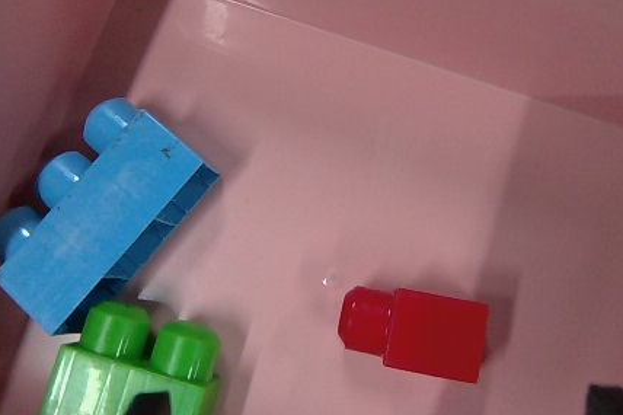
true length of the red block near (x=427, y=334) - 59 mm
